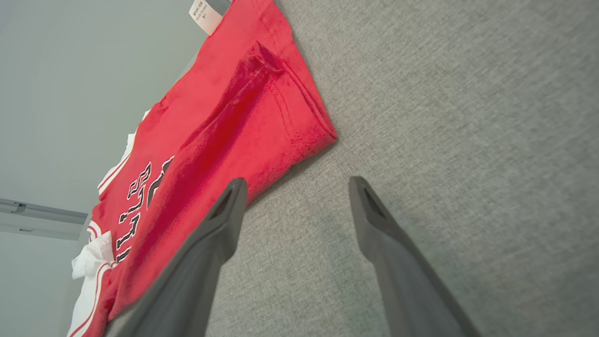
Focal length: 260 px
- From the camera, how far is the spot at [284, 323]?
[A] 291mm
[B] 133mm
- [B] 133mm
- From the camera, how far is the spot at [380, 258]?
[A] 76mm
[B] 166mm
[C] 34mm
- [A] 76mm
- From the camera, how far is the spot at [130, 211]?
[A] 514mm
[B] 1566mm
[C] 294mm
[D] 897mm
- [C] 294mm
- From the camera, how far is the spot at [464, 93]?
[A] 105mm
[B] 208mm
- [A] 105mm
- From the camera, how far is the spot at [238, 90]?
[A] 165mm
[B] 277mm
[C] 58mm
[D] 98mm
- [A] 165mm
